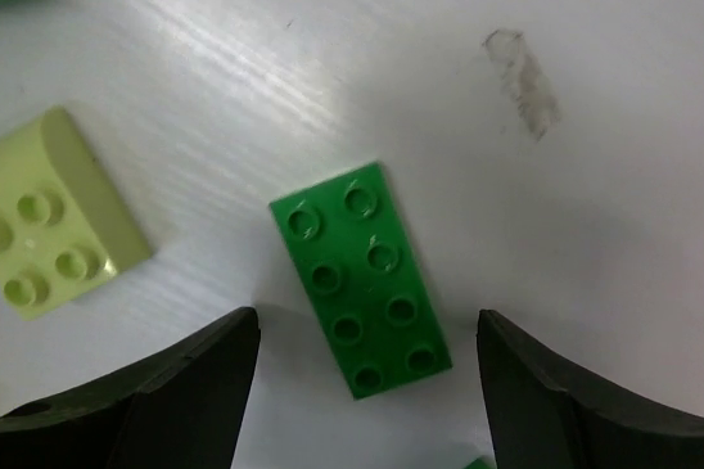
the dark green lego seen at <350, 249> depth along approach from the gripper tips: 8 mm
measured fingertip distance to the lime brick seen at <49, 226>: 86 mm
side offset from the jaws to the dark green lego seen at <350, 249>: left by 4 mm
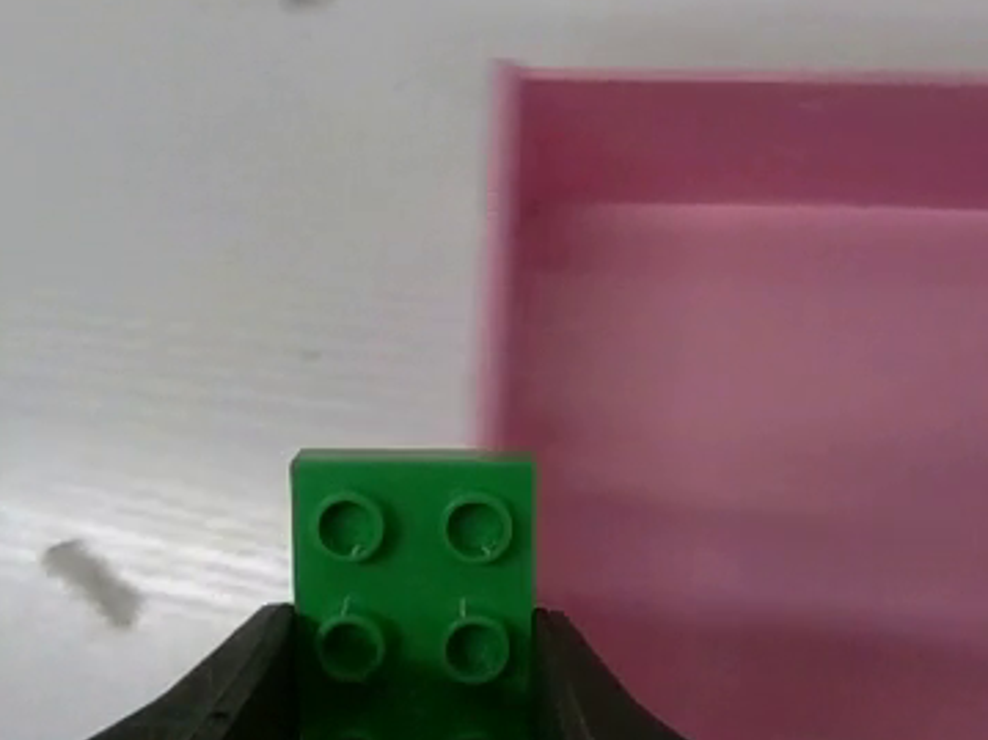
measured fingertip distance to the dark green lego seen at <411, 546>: 20 mm
